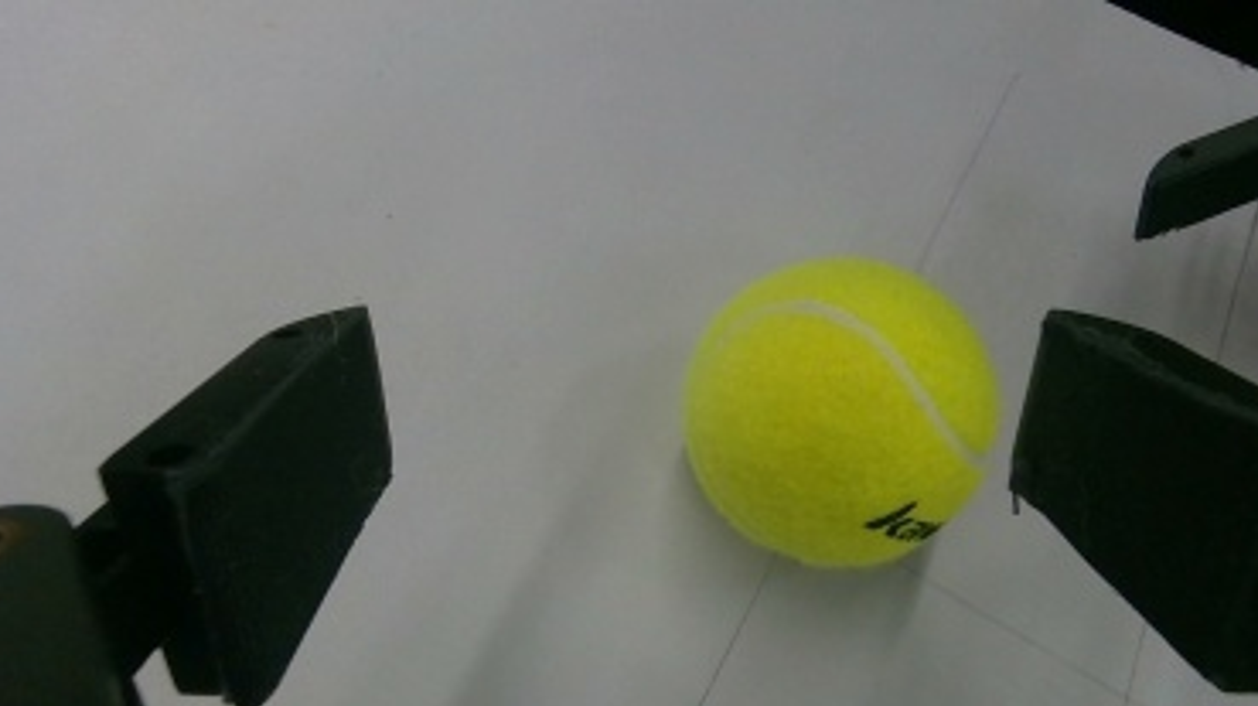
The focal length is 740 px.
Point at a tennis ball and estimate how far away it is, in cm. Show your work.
Position in the image: (843, 397)
Edges: (686, 412), (997, 412)
Span in pixels = 997 - 686 = 311 px
Real span: about 6.0 cm
Depth = focal length * real span / span in pixels = 740 * 6.0 / 311 = 14.3 cm
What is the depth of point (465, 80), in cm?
23.0
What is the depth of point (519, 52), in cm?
23.8
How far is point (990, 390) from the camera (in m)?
0.145
